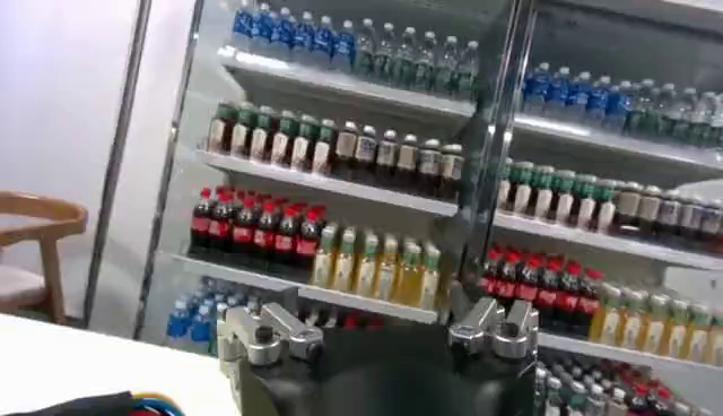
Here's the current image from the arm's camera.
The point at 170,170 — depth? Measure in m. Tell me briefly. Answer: 1.13 m or so.
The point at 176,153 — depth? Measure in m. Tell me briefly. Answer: 1.14 m or so.
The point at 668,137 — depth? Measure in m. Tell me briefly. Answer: 1.29 m or so.
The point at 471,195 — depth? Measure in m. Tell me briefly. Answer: 1.15 m or so.
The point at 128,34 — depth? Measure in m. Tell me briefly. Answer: 1.83 m or so.
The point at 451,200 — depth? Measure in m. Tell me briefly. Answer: 1.28 m or so.
